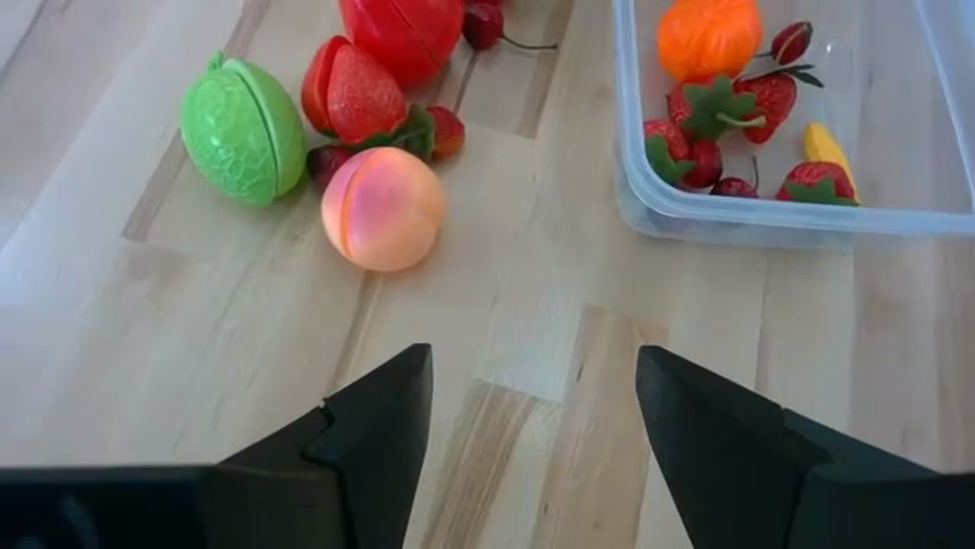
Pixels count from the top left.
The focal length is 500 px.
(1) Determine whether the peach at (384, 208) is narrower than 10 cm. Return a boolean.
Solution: True
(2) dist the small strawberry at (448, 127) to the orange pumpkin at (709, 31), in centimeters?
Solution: 13.8 cm.
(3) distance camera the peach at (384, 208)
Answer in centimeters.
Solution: 20.2 cm.
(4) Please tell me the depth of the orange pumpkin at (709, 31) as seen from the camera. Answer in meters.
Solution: 0.243 m.
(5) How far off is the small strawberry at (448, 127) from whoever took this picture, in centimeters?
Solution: 24.4 cm.
